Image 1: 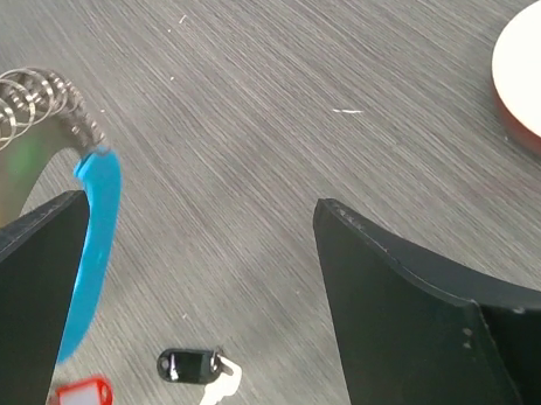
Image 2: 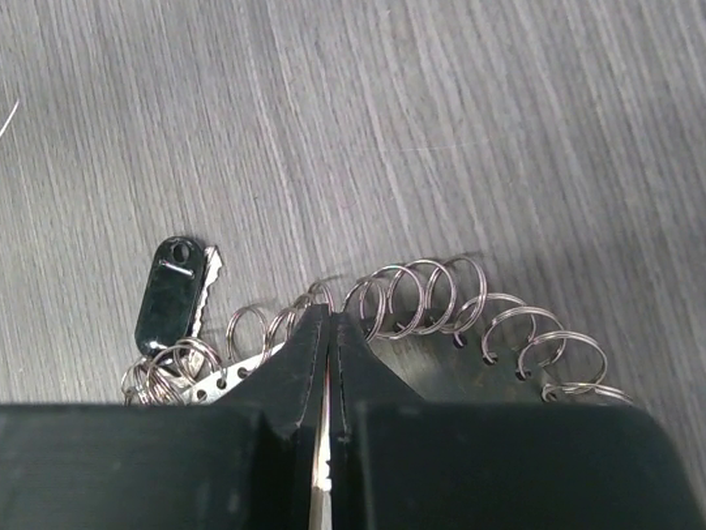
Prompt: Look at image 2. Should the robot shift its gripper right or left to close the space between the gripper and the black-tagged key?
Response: left

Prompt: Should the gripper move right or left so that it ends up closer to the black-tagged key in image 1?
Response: left

